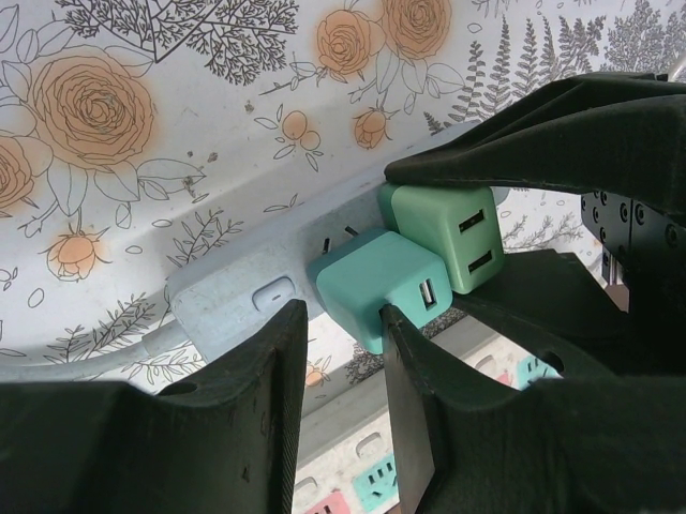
<question>left or right of the gripper, the teal one-port plug at column 375, row 281?</question>
<answer>right</answer>
<question>Please find the distance between the pale grey power strip at column 230, row 301 and the gripper's fingertips. Report lengths in mm.</question>
<answer>49</answer>
<question>Quick one: depth of the teal one-port plug at column 375, row 281, in mm?</question>
<answer>152</answer>
